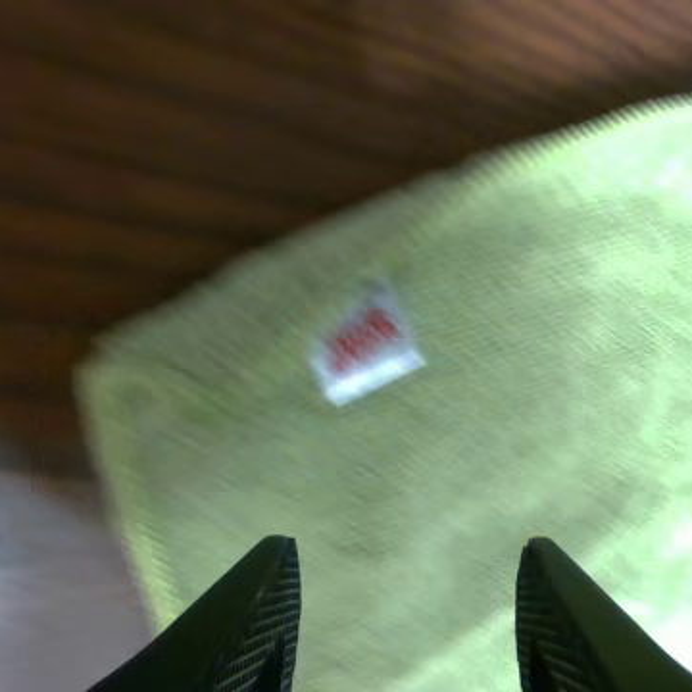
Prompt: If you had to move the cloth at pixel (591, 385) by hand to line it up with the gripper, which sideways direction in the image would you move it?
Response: left

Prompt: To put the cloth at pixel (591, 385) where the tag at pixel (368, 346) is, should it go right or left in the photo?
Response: left

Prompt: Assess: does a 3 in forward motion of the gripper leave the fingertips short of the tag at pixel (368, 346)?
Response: no

